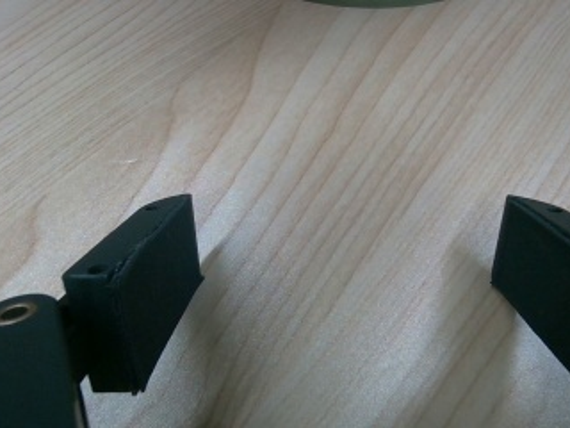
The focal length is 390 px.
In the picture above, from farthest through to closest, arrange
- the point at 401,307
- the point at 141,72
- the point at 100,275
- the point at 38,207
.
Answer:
the point at 141,72, the point at 38,207, the point at 401,307, the point at 100,275

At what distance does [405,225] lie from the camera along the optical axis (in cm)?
10.6

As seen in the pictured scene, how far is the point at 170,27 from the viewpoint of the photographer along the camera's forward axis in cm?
14.8

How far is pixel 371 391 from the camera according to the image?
88 mm

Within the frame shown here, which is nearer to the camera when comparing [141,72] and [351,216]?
[351,216]

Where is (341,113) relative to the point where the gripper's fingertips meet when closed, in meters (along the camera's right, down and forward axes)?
(0.000, -0.040, 0.012)

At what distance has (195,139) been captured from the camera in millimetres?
124

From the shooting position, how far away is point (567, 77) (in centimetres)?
12.5

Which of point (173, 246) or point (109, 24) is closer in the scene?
point (173, 246)

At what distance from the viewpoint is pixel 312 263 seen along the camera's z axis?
10.3 centimetres

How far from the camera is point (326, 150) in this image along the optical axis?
119 millimetres

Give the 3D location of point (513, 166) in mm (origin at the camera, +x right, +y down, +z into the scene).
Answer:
(69, -14, 112)

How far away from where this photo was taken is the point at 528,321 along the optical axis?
2.98 inches

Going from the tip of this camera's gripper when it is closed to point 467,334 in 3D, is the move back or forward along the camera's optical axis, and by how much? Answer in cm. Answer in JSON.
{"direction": "back", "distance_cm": 2.0}

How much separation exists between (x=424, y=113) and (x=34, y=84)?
0.133m

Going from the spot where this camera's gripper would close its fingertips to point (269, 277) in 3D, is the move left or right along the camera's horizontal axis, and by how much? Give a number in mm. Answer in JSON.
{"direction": "left", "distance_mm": 22}

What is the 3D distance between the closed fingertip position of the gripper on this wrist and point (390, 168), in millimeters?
25

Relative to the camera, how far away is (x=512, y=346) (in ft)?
0.294

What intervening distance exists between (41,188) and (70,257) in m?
0.026

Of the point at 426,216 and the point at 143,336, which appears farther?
the point at 426,216

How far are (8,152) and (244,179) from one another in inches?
2.98

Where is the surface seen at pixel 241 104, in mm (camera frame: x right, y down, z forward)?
(-14, -36, 129)

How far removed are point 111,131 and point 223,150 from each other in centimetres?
3.8

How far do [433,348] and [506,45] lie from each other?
4.42 inches

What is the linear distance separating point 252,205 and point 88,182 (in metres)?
0.050

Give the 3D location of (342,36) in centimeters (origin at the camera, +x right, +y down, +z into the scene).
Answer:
(2.1, -6.5, 14.0)

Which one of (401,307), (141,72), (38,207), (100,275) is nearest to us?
(100,275)
